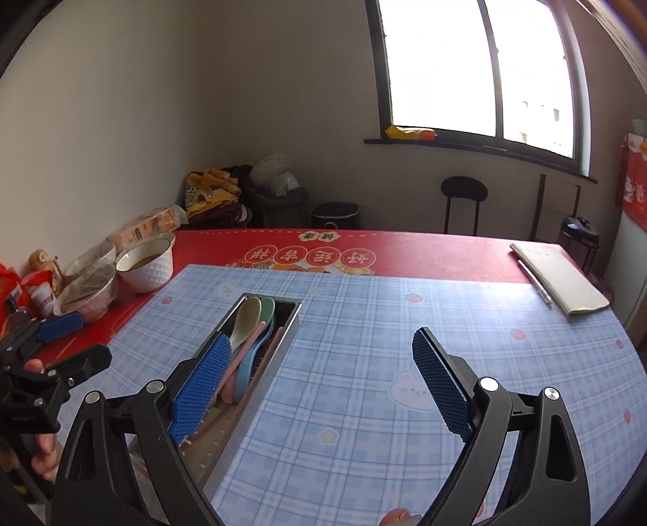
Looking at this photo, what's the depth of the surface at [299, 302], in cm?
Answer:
33.5 cm
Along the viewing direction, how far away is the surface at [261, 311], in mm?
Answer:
309 mm
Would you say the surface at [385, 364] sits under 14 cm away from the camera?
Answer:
no
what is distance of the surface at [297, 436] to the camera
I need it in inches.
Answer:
8.2 in
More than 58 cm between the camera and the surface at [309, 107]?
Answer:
yes
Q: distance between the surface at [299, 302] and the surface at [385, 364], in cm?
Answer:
13.9 cm
